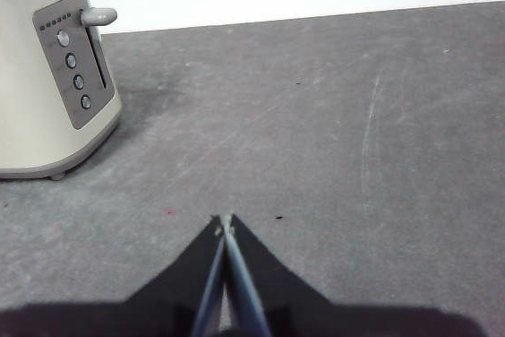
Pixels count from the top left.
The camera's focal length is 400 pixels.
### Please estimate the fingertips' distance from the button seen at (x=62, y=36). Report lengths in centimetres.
About 30.1 centimetres

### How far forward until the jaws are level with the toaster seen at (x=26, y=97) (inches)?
About 9.0 inches

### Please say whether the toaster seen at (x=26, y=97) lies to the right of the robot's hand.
No

